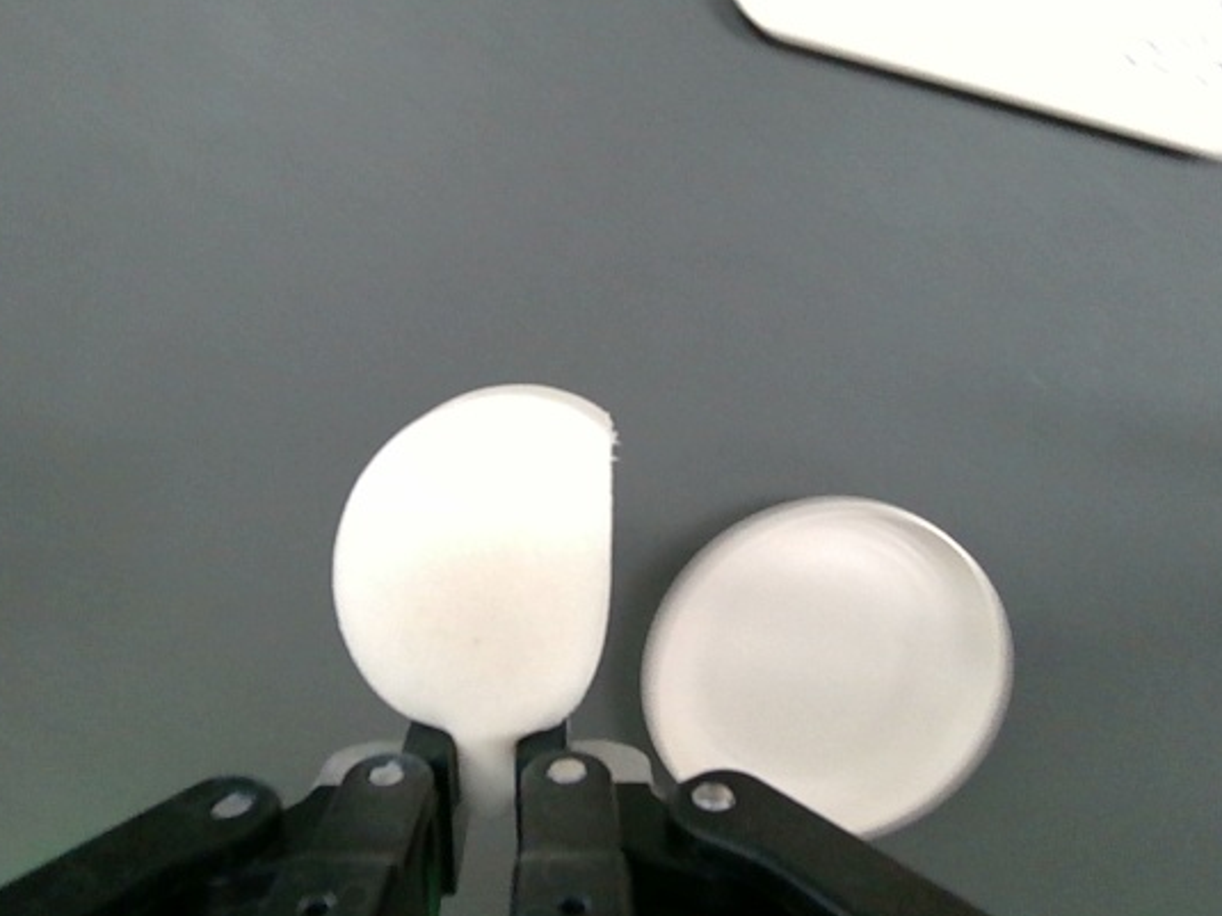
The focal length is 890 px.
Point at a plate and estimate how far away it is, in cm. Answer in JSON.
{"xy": [825, 663], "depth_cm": 49.9}
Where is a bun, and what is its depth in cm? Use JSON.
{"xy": [478, 574], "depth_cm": 14.8}
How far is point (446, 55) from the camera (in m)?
0.431
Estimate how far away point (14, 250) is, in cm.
43.2
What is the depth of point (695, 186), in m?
0.452
